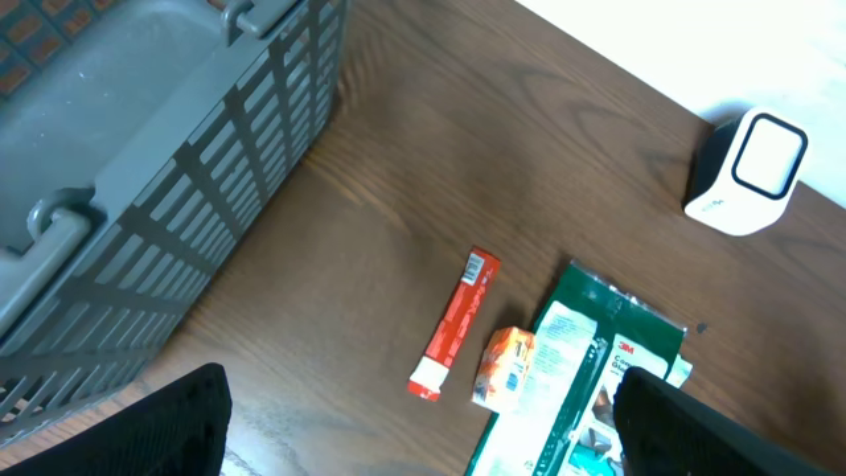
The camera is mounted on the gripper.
* **fingertip-to-grey slatted plastic basket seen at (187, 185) lateral offset (inches; count right as positive):** -5
* **gripper advance to level with the grey slatted plastic basket (inches):** 5
